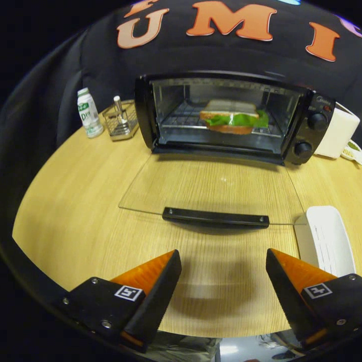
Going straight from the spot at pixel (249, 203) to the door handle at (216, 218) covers 94mm.
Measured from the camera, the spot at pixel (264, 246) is 191mm away.
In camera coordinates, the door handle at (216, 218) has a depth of 187mm.
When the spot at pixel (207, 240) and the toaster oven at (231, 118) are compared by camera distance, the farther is the toaster oven at (231, 118).
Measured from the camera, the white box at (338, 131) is 232mm away.
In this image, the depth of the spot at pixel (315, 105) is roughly 163mm.
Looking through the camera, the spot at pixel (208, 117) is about 268mm away.
